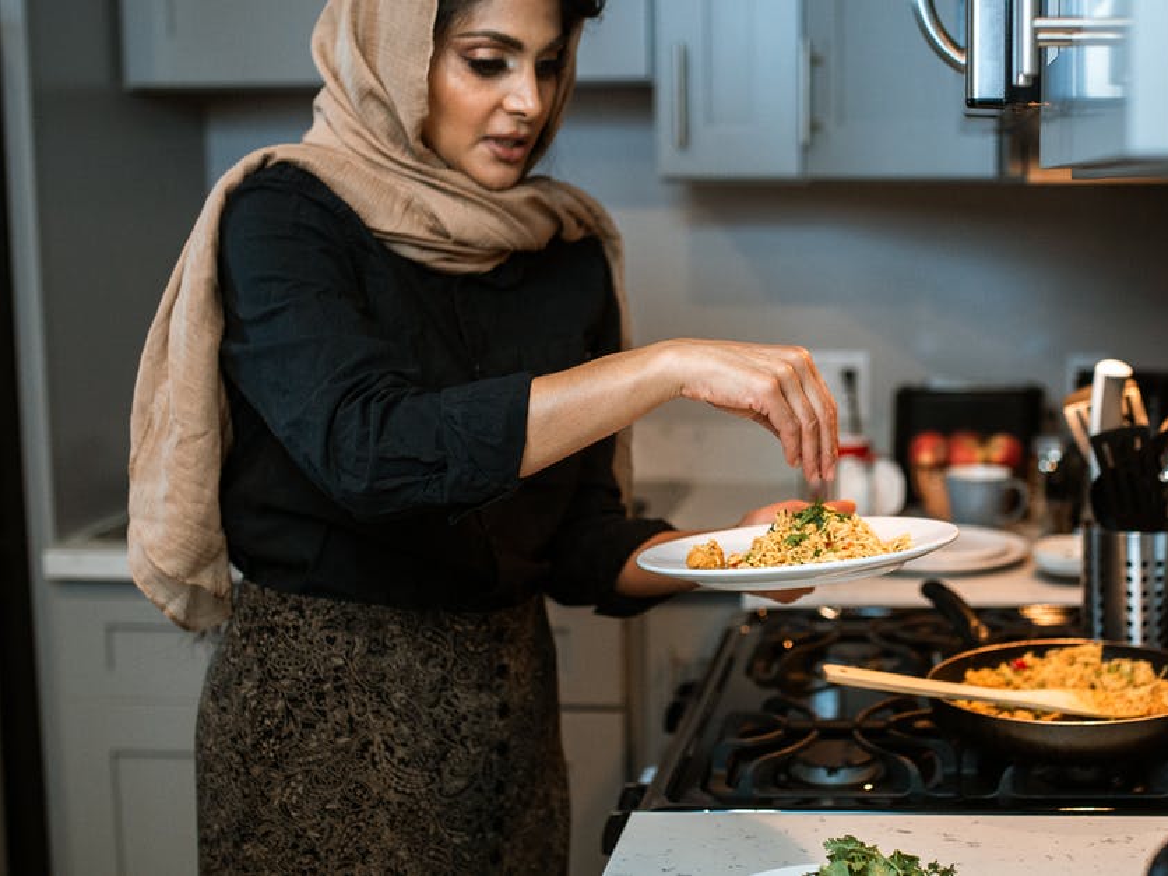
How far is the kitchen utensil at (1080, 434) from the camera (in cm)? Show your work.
Opposite edges: (1081, 388), (1090, 477)
Physical span parallel to the image plane ≈ 9.9 cm
Span in pixels = sqrt((1090 - 1081)^2 + (477 - 388)^2) = 89 px
Focal length ≈ 1540 px
Depth = focal length * physical span / span in pixels = 1540 * 9.9 / 89 = 171.3 cm
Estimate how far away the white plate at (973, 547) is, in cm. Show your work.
Opposite edges: (905, 565), (1025, 560)
Physical span parallel to the image plane ≈ 17.5 cm
Span in pixels = sqrt((1025 - 905)^2 + (565 - 560)^2) = 120 px
Depth = focal length * physical span / span in pixels = 1540 * 17.5 / 120 = 224.6 cm
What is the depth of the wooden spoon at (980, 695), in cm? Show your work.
Opposite edges: (822, 674), (1094, 707)
Physical span parallel to the image plane ≈ 23.2 cm
Span in pixels = sqrt((1094 - 822)^2 + (707 - 674)^2) = 274 px
Depth = focal length * physical span / span in pixels = 1540 * 23.2 / 274 = 130.4 cm
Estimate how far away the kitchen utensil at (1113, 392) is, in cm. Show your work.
Opposite edges: (1113, 358), (1109, 431)
Physical span parallel to the image plane ≈ 7.6 cm
Span in pixels = sqrt((1113 - 1109)^2 + (431 - 358)^2) = 73 px
Depth = focal length * physical span / span in pixels = 1540 * 7.6 / 73 = 160.3 cm
